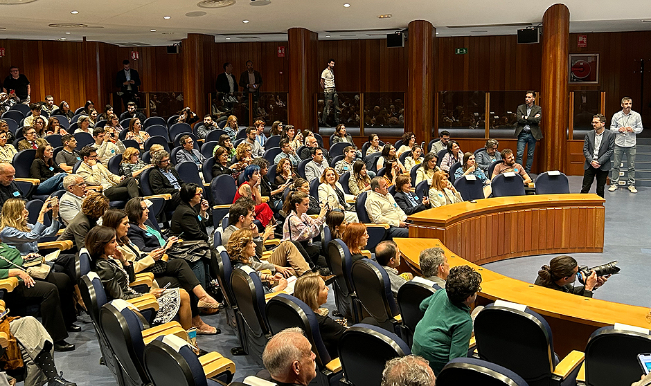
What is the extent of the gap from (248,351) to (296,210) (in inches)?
73.3

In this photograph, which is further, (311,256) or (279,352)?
(311,256)

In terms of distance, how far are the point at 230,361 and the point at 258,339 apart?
65 cm

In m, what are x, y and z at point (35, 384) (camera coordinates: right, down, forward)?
(-1.79, 1.19, 3.82)

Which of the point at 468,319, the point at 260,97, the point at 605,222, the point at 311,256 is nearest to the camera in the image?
the point at 468,319

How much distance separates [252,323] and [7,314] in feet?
5.38

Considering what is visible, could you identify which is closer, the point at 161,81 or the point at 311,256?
the point at 311,256

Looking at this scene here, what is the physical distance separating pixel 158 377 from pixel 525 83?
1657 centimetres

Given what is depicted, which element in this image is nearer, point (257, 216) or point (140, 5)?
point (257, 216)

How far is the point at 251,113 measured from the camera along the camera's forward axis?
15203mm

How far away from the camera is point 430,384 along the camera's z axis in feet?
7.44

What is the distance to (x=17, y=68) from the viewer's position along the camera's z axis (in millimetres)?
17828

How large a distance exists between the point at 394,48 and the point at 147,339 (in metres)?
16.2

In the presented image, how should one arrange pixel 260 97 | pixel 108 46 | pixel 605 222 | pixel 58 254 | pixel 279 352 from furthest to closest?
pixel 108 46, pixel 260 97, pixel 605 222, pixel 58 254, pixel 279 352

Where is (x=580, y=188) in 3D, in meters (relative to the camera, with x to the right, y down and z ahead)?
(4.63, -0.08, 11.23)

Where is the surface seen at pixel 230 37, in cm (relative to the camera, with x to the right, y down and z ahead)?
(-269, -445, 1759)

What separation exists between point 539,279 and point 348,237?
1.50 meters

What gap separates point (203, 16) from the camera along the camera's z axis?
43.5 ft

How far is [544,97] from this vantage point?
41.9 ft

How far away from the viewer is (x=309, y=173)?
29.1ft

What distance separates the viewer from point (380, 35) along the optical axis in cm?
1805

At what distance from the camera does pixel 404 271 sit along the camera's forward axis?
5.49 m

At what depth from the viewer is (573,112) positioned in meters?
12.9
